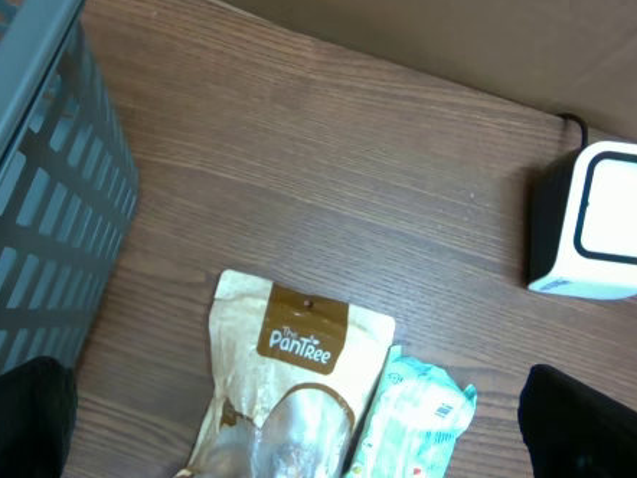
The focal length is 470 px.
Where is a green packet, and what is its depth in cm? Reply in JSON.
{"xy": [422, 411], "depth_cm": 37.4}
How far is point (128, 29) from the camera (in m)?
0.459
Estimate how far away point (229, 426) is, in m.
0.358
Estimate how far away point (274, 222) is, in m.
0.424
